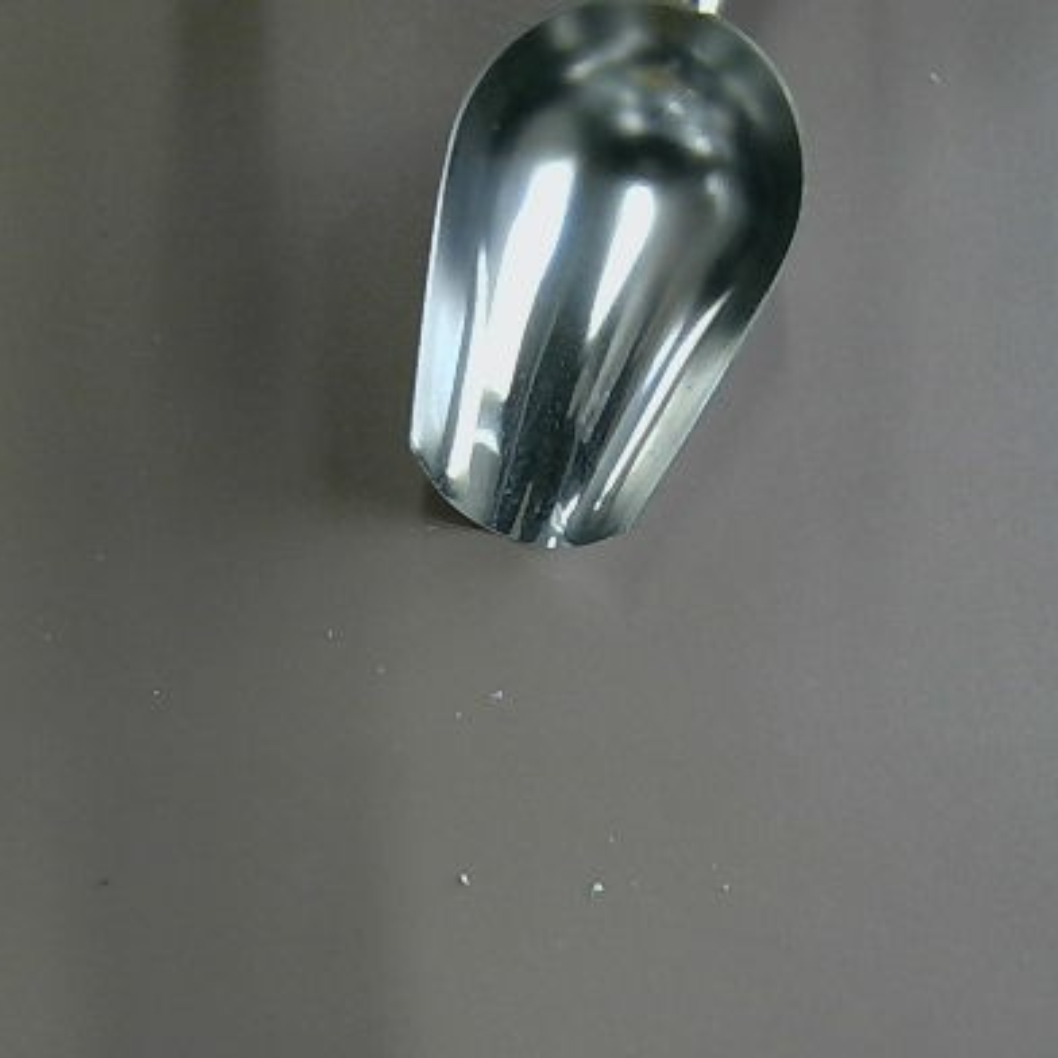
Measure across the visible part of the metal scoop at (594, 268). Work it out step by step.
Real span: about 9.1 cm
Opposite edges: (432, 240), (762, 298)
Apparent span = sqrt((762 - 432)^2 + (298 - 240)^2) = 335 px
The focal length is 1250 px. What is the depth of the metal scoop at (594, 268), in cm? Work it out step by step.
Depth = focal length * real span / apparent span = 1250 * 9.1 / 335 = 34.0 cm
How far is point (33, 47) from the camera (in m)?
0.375
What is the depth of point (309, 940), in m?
0.368
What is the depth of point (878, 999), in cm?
36.8
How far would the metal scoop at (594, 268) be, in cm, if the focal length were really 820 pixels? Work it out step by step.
Depth = focal length * real span / apparent span = 820 * 9.1 / 335 = 22.3 cm
